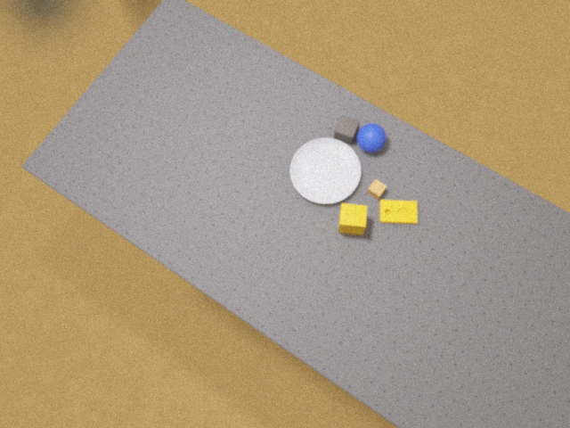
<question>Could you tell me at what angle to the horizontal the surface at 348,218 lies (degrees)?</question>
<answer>0</answer>
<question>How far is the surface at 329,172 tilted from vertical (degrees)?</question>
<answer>90</answer>
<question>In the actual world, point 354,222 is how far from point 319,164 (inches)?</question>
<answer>6</answer>
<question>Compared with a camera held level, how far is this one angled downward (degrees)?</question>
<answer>73</answer>
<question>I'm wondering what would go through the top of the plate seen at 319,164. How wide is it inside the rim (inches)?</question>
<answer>5</answer>
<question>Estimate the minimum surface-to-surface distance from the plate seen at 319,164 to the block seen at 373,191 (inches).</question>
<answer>1</answer>
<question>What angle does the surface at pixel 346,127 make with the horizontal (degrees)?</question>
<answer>0</answer>
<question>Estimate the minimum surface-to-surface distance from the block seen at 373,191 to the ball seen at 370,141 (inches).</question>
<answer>2</answer>
